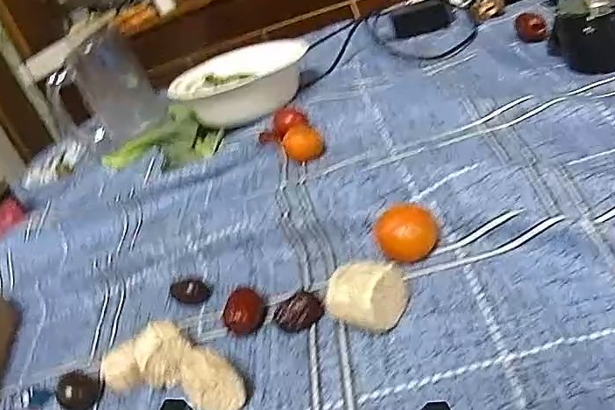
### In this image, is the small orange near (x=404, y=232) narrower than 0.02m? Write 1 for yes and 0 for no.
0

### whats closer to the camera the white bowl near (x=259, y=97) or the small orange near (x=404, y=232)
small orange

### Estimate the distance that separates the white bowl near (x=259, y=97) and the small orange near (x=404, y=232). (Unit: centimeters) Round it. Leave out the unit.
29

